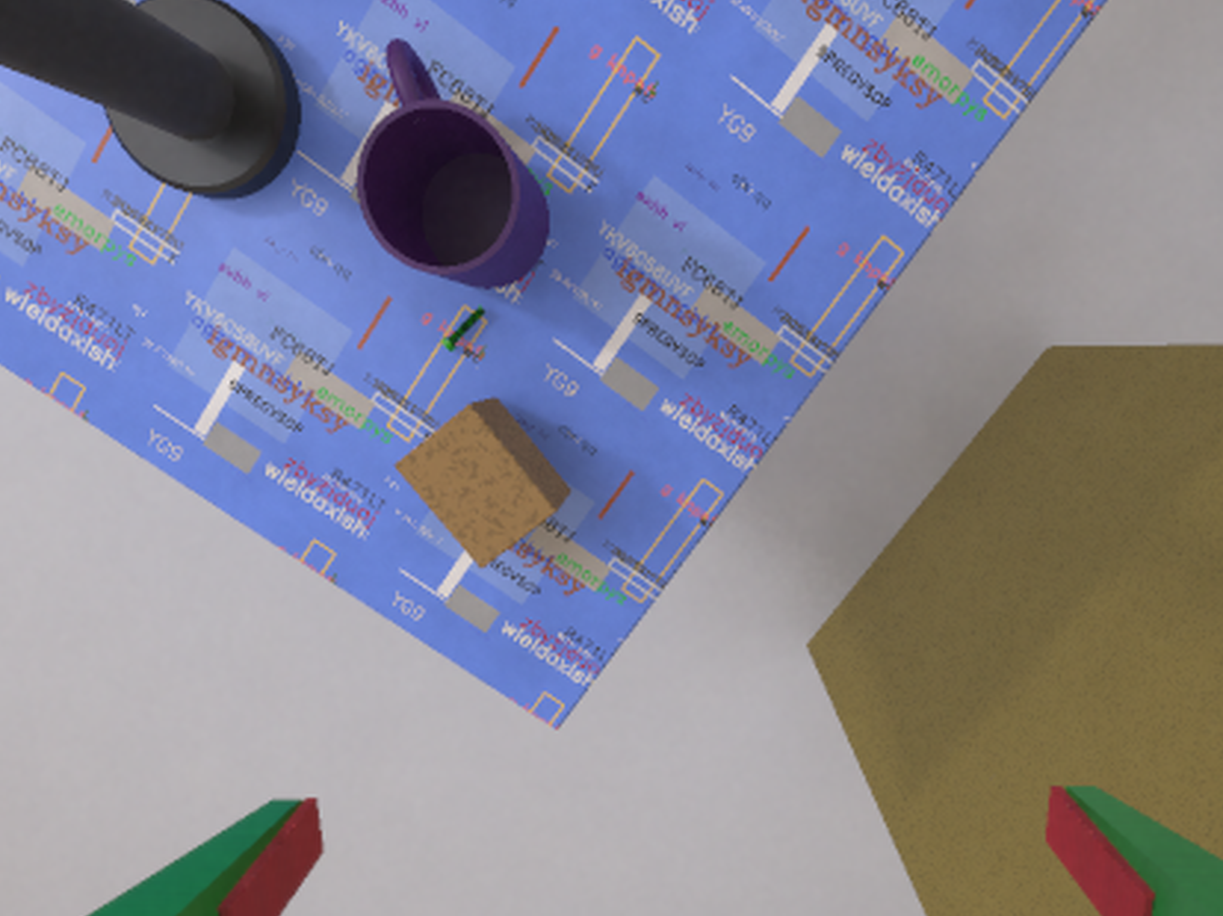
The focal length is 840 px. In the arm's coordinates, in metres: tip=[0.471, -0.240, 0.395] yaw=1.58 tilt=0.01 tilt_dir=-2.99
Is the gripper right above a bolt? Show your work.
Bolt: pixel (459, 332)
Spot straight below the gripper: (677, 470)
Error right in the picture ~ -0.114 m
Error up in the picture ~ 0.076 m
Picture right, in the arm's axes = (cos(yaw), sin(yaw)) = (cos(1.58), sin(1.58)) = (-0.009, 1.000)
Picture up, in the arm's axes = (-sin(yaw), cos(yaw)) = (-1.000, -0.009)
Move = error right * picture right + error up * picture up = -0.114 * (-0.009, 1.000) + 0.076 * (-1.000, -0.009) = (-0.075, -0.115) m
Target = tip + move = (0.471, -0.240) + (-0.075, -0.115) = (0.396, -0.355) m
Distance to move = sqrt((-0.075)**2 + (-0.115)**2) = 0.137 m
Lined up (within 0.02 m)? 0.137 >= 0.02, so no
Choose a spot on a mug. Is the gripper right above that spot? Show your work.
Mug: pixel (447, 187)
Spot straight below the gripper: (677, 470)
Error right in the picture ~ -0.116 m
Error up in the picture ~ 0.147 m
Picture right, in the arm's axes = (cos(yaw), sin(yaw)) = (cos(1.58), sin(1.58)) = (-0.009, 1.000)
Picture up, in the arm's axes = (-sin(yaw), cos(yaw)) = (-1.000, -0.009)
Move = error right * picture right + error up * picture up = -0.116 * (-0.009, 1.000) + 0.147 * (-1.000, -0.009) = (-0.146, -0.117) m
Target = tip + move = (0.471, -0.240) + (-0.146, -0.117) = (0.325, -0.357) m
Distance to move = sqrt((-0.146)**2 + (-0.117)**2) = 0.187 m
Lined up (within 0.02 m)? 0.187 >= 0.02, so no
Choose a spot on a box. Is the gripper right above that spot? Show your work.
Box: pixel (485, 480)
Spot straight below the gripper: (677, 470)
Error right in the picture ~ -0.093 m
Error up in the picture ~ 0.005 m
Picture right, in the arm's axes = (cos(yaw), sin(yaw)) = (cos(1.58), sin(1.58)) = (-0.009, 1.000)
Picture up, in the arm's axes = (-sin(yaw), cos(yaw)) = (-1.000, -0.009)
Move = error right * picture right + error up * picture up = -0.093 * (-0.009, 1.000) + 0.005 * (-1.000, -0.009) = (-0.004, -0.093) m
Target = tip + move = (0.471, -0.240) + (-0.004, -0.093) = (0.467, -0.333) m
Distance to move = sqrt((-0.004)**2 + (-0.093)**2) = 0.093 m
Lined up (within 0.02 m)? 0.093 >= 0.02, so no
